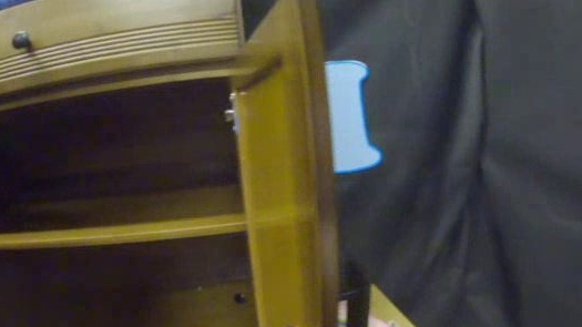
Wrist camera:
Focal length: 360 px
(1) Which is the more distant of the point at (518, 27) and the drawer located at (73, 44)?
Solution: the point at (518, 27)
(2) How much farther away does the point at (537, 81) sit than the blue cloth located at (7, 1)?
Solution: 39.5 cm
(3) At what distance from the camera does the point at (164, 175) appear?
Solution: 70.2 cm
